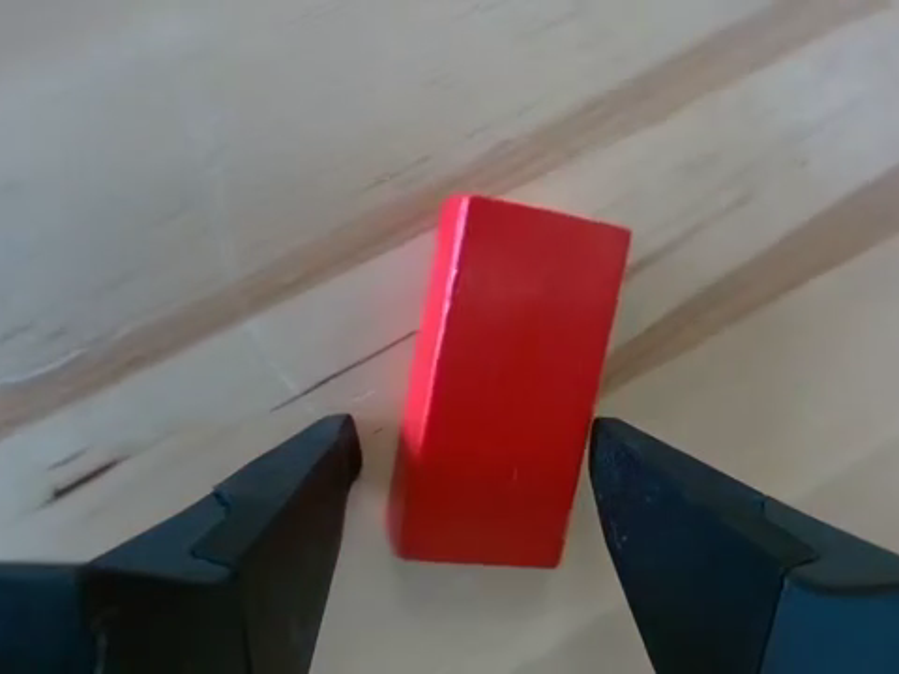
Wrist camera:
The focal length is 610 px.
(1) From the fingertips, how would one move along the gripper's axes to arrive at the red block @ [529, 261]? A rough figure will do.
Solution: right by 6mm, then up by 35mm, then back by 4mm
